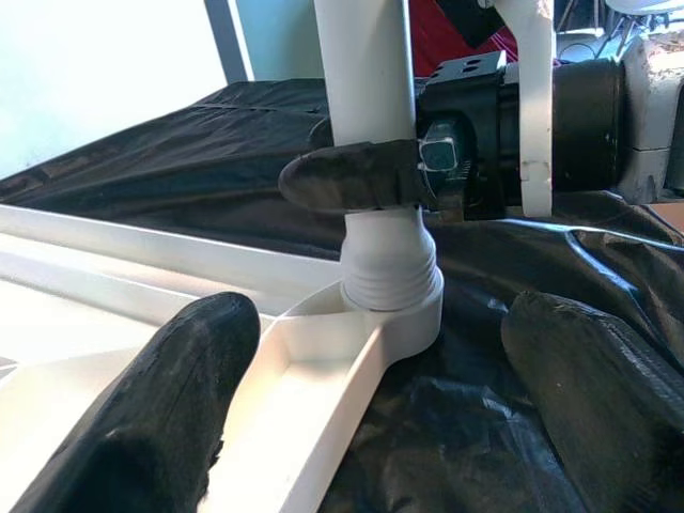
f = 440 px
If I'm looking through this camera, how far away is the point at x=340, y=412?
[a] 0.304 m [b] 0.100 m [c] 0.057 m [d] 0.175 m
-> d
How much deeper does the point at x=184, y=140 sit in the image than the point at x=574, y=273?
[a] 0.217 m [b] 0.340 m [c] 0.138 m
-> b
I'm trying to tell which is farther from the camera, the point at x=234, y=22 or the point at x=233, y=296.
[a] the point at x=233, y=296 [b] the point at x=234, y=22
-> b
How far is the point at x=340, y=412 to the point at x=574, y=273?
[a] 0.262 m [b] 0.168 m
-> b
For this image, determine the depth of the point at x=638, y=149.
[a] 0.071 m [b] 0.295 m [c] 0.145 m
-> c
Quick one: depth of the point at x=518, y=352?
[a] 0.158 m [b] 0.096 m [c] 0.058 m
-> b
